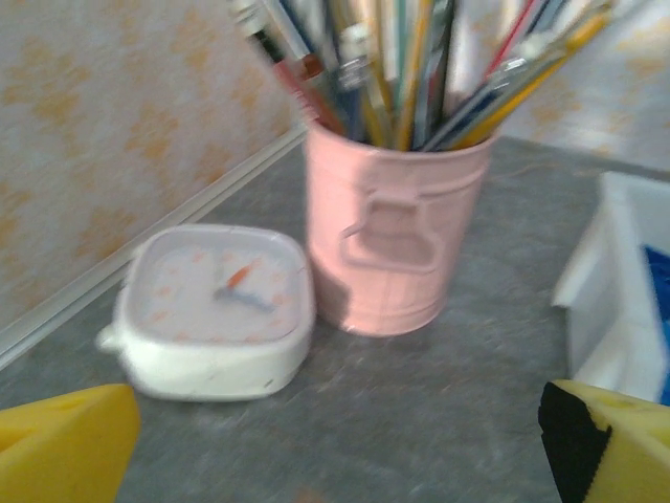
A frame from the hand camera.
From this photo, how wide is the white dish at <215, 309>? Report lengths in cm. 9.0
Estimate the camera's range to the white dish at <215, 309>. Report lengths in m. 0.200
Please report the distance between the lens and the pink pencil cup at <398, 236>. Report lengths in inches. 7.6
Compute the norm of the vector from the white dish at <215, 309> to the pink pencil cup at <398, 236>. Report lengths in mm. 95
